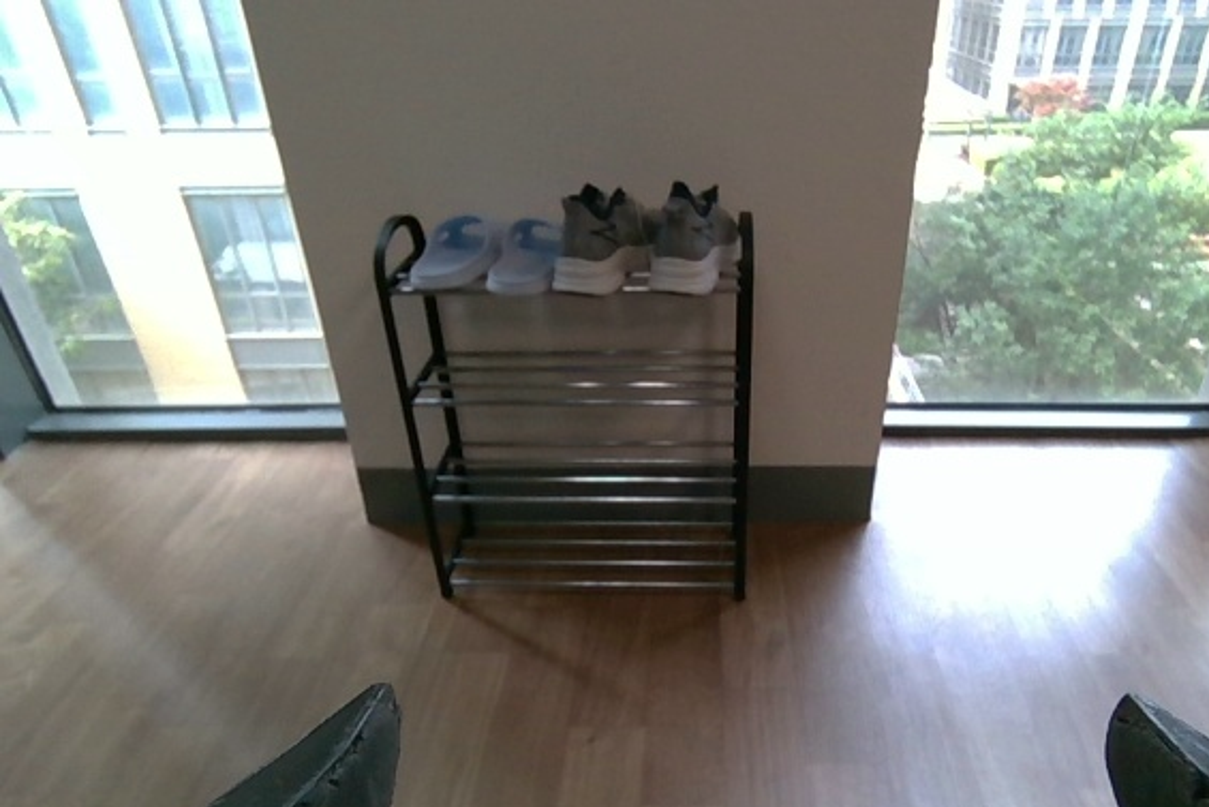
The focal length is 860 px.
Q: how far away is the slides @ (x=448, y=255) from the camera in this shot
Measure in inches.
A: 46.0 inches.
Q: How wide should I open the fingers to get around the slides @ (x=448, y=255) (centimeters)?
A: 10.1 centimeters.
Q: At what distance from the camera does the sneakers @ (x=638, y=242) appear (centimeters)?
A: 116.5 centimeters.
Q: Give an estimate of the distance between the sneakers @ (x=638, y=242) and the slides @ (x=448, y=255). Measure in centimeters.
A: 26.3 centimeters.
